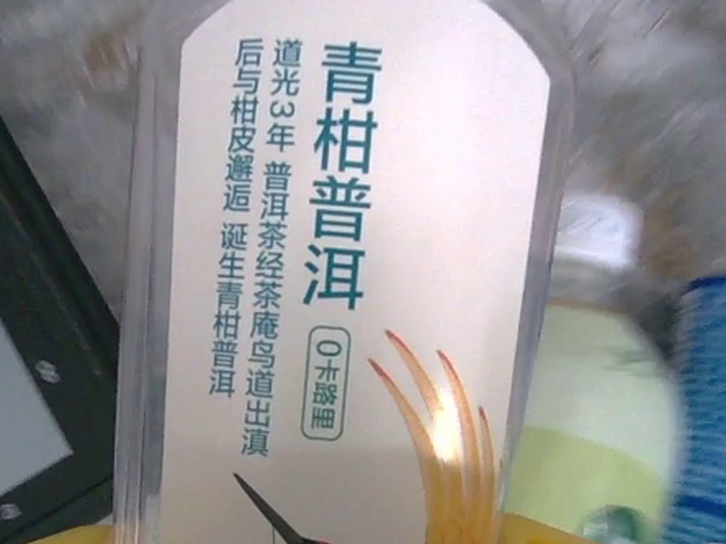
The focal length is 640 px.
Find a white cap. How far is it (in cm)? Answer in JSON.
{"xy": [600, 226], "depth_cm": 20.6}
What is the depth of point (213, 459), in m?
0.074
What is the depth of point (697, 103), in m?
0.209
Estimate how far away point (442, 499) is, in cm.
7.4
